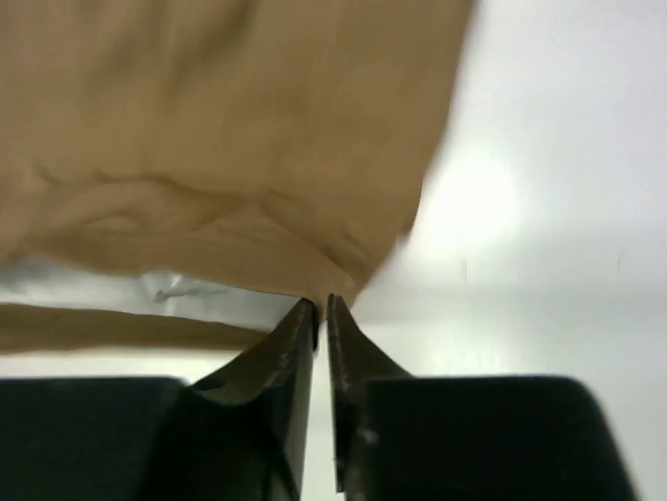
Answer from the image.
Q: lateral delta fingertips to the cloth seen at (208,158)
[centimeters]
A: It's 7.6 cm left.
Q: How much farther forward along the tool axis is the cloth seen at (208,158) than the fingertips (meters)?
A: 0.136 m or so.
